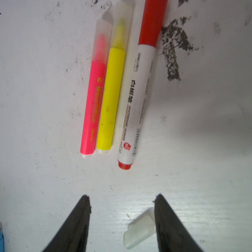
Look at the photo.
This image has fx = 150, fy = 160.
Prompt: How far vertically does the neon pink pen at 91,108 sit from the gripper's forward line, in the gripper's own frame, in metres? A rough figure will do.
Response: 0.03 up

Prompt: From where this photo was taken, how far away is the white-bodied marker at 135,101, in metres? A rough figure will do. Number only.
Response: 0.13

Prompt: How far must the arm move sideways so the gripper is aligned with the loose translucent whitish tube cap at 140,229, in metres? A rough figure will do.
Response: 0.02 right

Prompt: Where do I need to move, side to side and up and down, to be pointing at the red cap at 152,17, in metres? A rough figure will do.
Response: 0.02 right, then 0.10 up

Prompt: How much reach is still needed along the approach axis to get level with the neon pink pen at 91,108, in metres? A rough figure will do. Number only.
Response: 0.08

